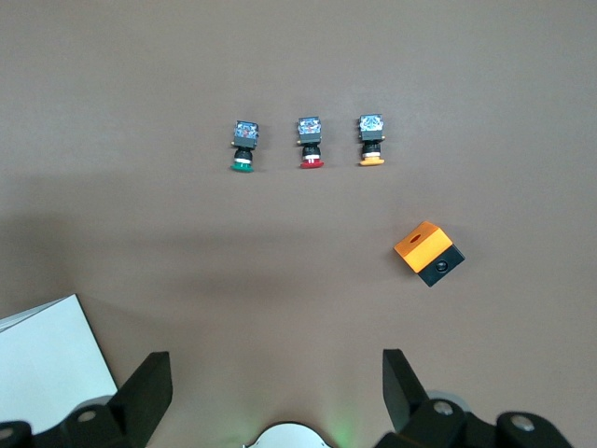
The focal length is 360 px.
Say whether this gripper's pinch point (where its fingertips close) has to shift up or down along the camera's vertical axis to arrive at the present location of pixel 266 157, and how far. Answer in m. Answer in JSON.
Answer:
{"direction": "up", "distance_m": 0.175}

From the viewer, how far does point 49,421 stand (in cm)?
53.0

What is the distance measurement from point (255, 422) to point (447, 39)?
2.507 feet

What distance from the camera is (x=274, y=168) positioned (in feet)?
2.018

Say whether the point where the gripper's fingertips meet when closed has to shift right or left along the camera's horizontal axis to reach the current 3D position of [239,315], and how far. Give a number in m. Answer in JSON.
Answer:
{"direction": "left", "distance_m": 0.102}

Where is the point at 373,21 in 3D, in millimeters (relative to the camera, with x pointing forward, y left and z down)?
(566, -115, -322)

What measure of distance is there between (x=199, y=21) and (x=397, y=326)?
0.620m

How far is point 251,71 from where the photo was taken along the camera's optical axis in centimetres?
58.9

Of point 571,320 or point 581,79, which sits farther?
point 571,320

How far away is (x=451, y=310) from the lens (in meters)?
0.643

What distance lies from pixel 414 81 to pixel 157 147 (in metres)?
0.443

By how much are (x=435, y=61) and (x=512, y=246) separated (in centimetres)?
33.8

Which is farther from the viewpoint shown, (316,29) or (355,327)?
(355,327)

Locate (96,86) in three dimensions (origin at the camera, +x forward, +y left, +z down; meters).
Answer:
(0.605, 0.345, -0.235)

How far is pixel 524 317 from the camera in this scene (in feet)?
2.098

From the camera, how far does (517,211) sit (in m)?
0.607

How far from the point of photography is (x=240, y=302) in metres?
0.660

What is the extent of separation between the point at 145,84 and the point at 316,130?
300 millimetres

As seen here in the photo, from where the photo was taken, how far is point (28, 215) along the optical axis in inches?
25.53

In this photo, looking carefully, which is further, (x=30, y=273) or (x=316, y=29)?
(x=30, y=273)

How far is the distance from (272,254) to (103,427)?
0.542 m

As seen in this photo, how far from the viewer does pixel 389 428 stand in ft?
2.274

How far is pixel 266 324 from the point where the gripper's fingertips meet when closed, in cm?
51.9

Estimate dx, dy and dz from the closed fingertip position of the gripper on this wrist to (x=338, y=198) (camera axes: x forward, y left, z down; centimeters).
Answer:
(45.5, -7.5, -10.6)

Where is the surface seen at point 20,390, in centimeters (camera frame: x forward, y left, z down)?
(50.2, 39.4, 23.2)
